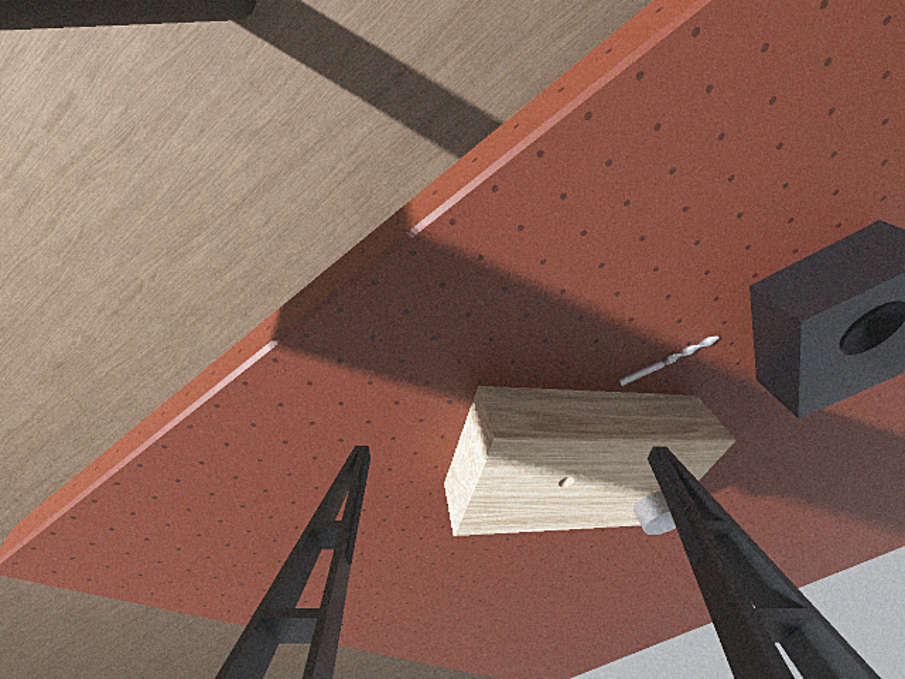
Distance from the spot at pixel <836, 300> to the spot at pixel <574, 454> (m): 0.13
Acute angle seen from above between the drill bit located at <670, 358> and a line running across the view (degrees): 27
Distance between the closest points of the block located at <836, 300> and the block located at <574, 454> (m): 0.03
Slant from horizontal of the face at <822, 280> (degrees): 90
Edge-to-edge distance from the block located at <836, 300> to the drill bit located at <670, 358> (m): 0.02
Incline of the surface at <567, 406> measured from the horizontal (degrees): 90
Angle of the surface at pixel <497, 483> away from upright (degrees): 90
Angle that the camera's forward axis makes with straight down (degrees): 39
